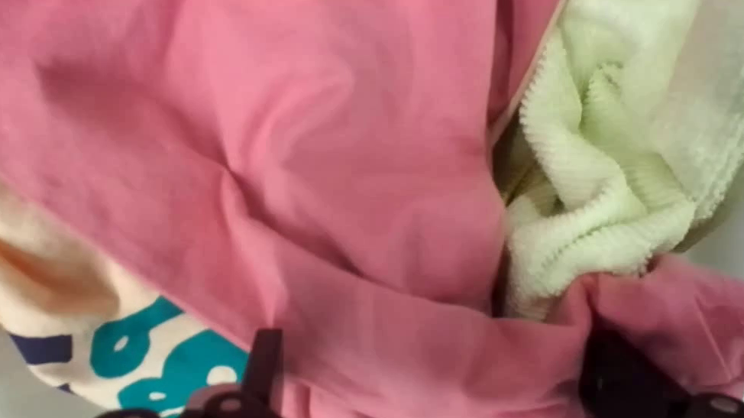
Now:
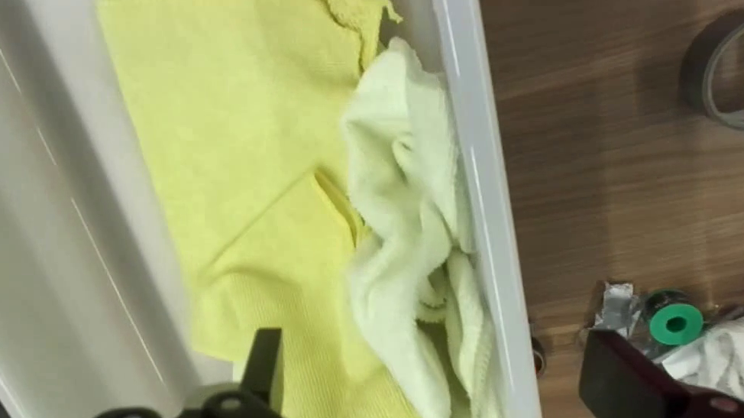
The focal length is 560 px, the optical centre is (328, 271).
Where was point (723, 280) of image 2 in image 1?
hidden
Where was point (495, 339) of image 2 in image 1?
hidden
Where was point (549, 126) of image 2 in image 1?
hidden
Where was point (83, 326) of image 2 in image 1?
hidden
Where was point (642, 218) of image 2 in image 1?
hidden
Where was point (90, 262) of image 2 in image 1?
hidden
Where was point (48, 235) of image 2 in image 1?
hidden
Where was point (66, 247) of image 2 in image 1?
hidden
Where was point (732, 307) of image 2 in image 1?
hidden
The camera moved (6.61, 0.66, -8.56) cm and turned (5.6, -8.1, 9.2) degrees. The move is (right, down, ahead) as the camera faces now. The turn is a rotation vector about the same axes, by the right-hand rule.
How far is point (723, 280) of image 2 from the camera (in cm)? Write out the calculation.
Same point in image 1: hidden, so can't triangulate
Depth by eye ≈ 58.2 cm
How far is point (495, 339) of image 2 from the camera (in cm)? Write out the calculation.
Same point in image 1: hidden, so can't triangulate
Depth by eye ≈ 24.4 cm
